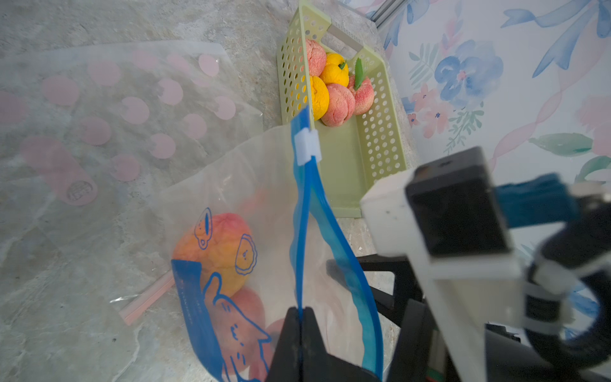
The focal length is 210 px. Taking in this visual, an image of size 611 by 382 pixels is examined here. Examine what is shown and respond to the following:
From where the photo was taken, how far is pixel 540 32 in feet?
1.480

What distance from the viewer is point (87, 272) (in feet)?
0.577

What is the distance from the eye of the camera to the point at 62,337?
0.528 feet

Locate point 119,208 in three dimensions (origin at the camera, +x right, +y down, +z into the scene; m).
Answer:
(-0.167, 0.013, 0.197)

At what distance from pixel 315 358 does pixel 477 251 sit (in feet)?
0.197

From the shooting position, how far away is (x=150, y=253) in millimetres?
203

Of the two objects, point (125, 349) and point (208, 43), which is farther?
point (208, 43)

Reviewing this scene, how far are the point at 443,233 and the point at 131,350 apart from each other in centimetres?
24.7

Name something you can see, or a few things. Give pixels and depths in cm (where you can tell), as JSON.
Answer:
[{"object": "white slider", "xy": [307, 147]}, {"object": "clear zip-top bag", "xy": [264, 204]}, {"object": "green perforated basket", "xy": [344, 172], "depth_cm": 39.4}, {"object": "peach", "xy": [215, 244]}]

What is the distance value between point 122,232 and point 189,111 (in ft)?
0.450

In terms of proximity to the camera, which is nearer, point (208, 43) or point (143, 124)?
point (143, 124)

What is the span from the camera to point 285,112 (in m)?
0.325

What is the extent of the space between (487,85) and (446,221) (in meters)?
0.664

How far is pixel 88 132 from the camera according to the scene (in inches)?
7.67

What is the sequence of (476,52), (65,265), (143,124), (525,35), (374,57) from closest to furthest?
(65,265) → (143,124) → (374,57) → (525,35) → (476,52)

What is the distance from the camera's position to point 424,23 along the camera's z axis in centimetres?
59.5

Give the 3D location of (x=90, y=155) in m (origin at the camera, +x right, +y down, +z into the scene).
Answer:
(-0.190, -0.033, 0.193)

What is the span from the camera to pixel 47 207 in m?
0.171
